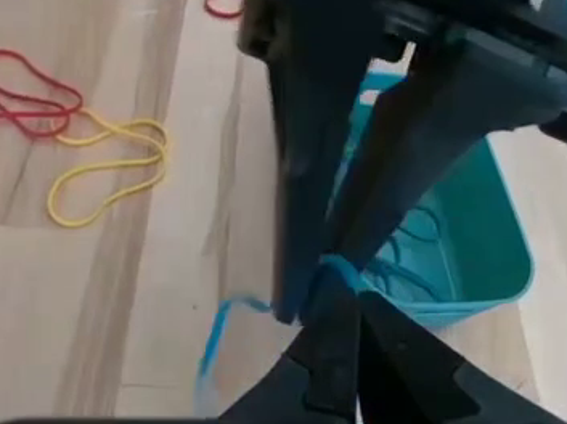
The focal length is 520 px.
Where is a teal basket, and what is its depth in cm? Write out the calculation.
Location: (474, 264)
Endpoints: (394, 259), (515, 214)
Span in the image = sqrt((515 - 394)^2 + (259 - 214)^2) = 129 px
Real span: about 7.6 cm
Distance = focal length * real span / span in the image = 520 * 7.6 / 129 = 30.6 cm
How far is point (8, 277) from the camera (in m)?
0.263
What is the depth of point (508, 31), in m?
0.124
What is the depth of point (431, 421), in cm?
6.1
